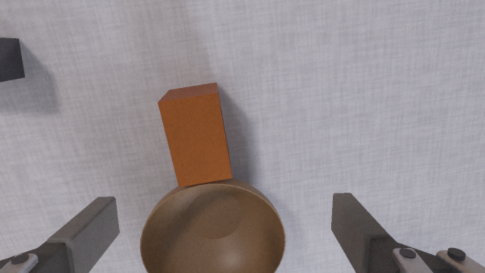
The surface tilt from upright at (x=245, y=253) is 45°.
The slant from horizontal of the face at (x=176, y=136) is 0°.
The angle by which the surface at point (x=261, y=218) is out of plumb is 48°.
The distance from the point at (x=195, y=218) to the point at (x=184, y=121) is 6 in.
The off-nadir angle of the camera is 19°.
